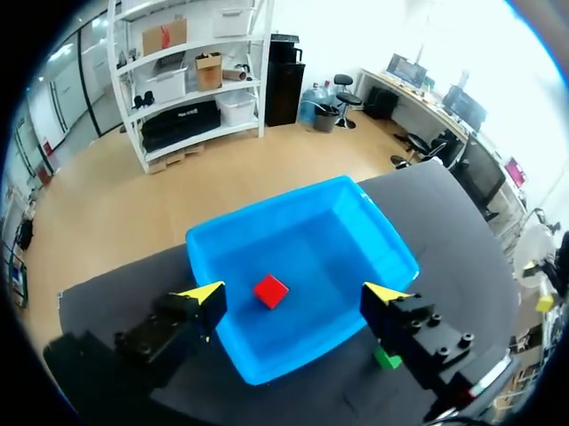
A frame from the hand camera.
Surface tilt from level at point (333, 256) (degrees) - 1 deg
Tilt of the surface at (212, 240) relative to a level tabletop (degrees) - 86 deg
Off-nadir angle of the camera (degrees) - 36 deg
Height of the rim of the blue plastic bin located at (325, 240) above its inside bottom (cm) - 7.0 cm
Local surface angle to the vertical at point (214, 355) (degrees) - 90 deg
